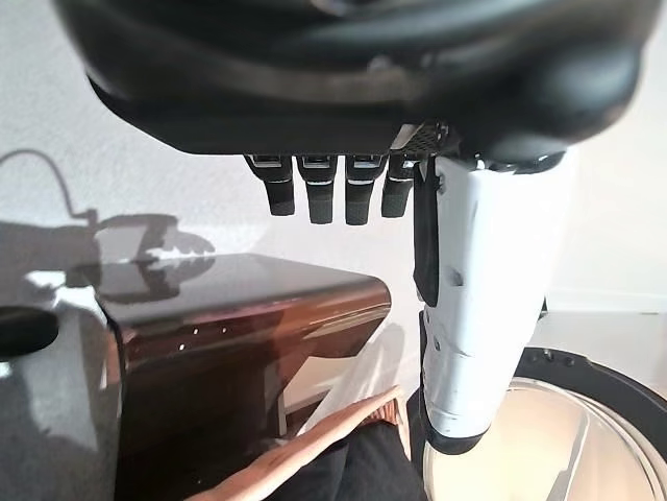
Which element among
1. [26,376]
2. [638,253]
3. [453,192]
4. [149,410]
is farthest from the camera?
[638,253]

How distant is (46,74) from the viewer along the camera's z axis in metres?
0.444

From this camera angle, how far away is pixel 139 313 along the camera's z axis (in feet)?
0.791

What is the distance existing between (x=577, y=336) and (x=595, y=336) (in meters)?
0.051

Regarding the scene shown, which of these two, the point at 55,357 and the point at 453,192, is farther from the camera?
the point at 55,357

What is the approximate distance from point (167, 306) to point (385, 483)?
21.9 centimetres

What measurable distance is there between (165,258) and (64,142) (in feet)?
0.663

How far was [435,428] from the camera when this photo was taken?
0.284 ft

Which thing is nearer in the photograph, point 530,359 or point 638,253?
point 530,359

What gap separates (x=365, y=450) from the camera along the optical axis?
0.274 meters

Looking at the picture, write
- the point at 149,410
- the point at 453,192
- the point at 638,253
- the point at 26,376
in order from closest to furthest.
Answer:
the point at 453,192 → the point at 149,410 → the point at 26,376 → the point at 638,253

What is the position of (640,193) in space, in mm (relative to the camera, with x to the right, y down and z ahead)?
(1062, -189, 1179)

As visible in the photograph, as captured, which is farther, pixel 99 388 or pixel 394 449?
pixel 99 388

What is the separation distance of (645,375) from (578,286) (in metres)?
0.575

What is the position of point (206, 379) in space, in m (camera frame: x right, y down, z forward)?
(-0.103, 0.101, 0.256)

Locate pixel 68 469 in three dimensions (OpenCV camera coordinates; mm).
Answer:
(-356, 289, 435)

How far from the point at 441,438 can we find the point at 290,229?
0.602 meters

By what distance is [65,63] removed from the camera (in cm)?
45.7

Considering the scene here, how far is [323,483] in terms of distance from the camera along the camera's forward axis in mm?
225

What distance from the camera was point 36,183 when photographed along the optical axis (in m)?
0.436

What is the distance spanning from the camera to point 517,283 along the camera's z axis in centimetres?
5.7

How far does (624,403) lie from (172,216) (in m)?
0.672

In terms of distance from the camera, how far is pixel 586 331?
1.212 meters
